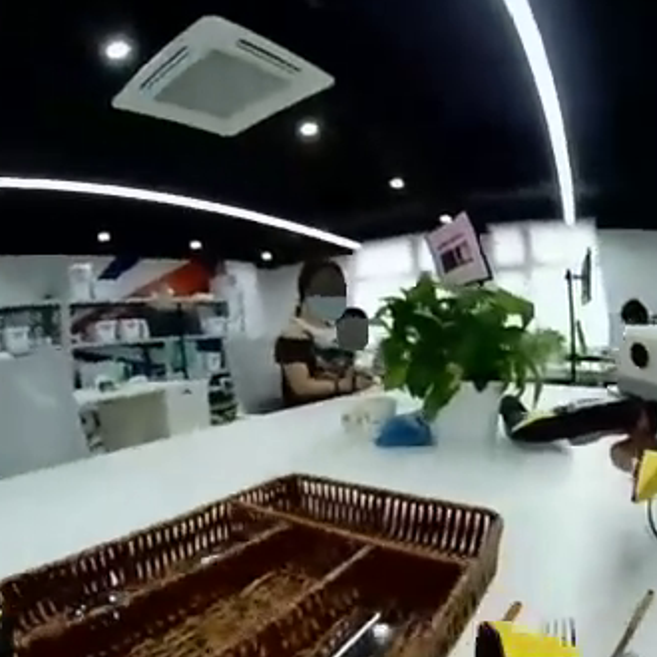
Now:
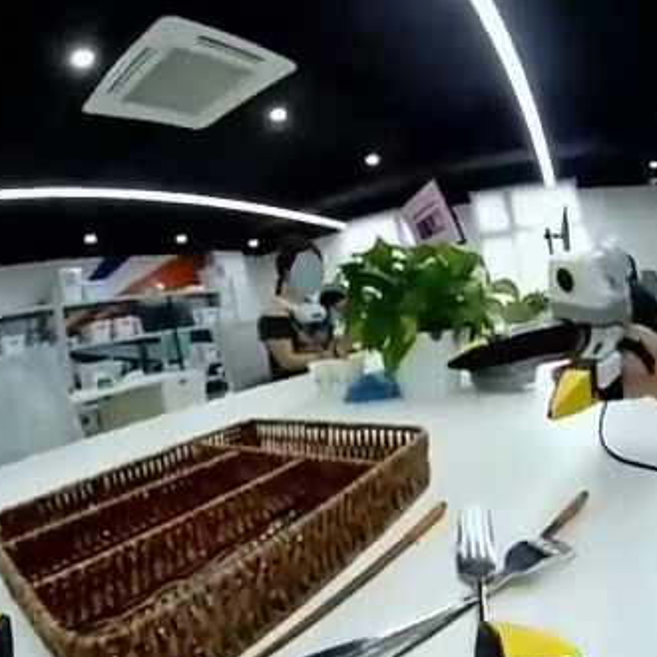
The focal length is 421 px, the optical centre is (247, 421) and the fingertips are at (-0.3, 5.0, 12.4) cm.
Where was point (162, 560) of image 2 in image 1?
out of view
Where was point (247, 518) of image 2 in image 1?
[314, 621]
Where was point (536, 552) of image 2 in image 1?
out of view
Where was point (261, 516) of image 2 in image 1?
[327, 615]
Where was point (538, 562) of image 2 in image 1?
out of view
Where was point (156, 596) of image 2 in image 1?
out of view
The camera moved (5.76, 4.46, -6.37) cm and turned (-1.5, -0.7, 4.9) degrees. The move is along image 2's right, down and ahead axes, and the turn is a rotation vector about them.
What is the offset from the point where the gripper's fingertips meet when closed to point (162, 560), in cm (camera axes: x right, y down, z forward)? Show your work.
In image 1: out of view, so can't triangulate
Depth ≈ 26.5 cm
Right of the camera ≈ -5.7 cm
Down from the camera ≈ 9.2 cm
Offset = (right, down, depth) - fingertips = (-5.7, 9.2, 26.5) - (-0.3, 5.0, 12.4) = (-5.4, 4.2, 14.1) cm
Between the fingers? no
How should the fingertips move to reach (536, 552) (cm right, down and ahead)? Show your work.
In image 1: out of view, so can't triangulate
Depth ≈ 19.9 cm
Right of the camera ≈ 17.2 cm
Down from the camera ≈ 7.8 cm
Offset = (right, down, depth) - fingertips = (17.2, 7.8, 19.9) - (-0.3, 5.0, 12.4) = (17.5, 2.8, 7.5) cm
Between the fingers? no
